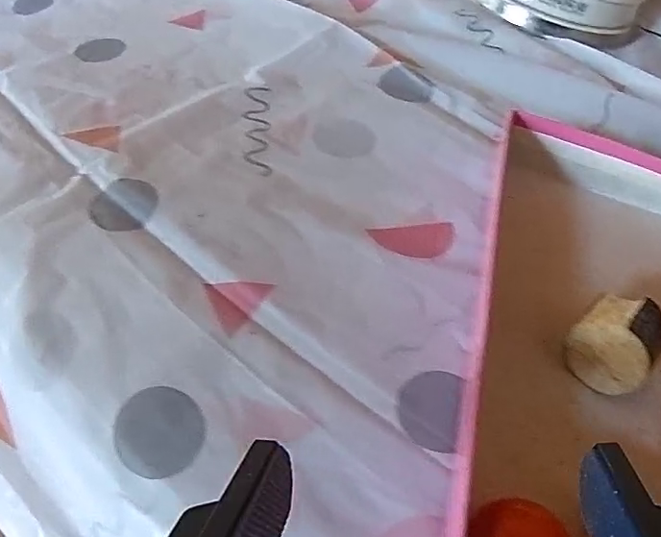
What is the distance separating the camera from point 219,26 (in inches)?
13.36

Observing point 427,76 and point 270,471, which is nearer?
point 270,471

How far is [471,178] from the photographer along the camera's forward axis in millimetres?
271

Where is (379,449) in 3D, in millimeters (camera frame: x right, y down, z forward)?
(14, 56, 178)

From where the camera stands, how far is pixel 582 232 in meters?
0.251

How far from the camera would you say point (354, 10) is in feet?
1.232

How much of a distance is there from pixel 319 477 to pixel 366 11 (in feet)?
1.031

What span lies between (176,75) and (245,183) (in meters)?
0.098

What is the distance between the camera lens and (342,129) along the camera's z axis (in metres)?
0.283

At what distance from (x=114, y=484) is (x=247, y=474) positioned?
8.7 cm

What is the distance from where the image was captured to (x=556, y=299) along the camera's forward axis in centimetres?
22.3

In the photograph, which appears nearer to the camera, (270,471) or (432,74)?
(270,471)

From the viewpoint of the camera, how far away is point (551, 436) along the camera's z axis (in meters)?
0.184

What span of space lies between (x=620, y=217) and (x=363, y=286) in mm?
138

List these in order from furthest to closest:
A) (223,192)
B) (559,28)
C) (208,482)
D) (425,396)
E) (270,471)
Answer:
(559,28) → (223,192) → (425,396) → (208,482) → (270,471)

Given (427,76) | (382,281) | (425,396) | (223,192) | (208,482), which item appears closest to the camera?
(208,482)

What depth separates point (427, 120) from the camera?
0.297 metres

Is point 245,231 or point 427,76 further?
point 427,76

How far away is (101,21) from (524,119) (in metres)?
0.266

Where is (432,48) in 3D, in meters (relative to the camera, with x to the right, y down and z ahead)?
(0.059, -0.135, 0.340)

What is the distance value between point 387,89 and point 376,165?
64 millimetres

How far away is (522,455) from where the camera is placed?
0.178 m

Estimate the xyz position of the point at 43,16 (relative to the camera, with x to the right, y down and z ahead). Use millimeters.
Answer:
(-196, -165, 335)
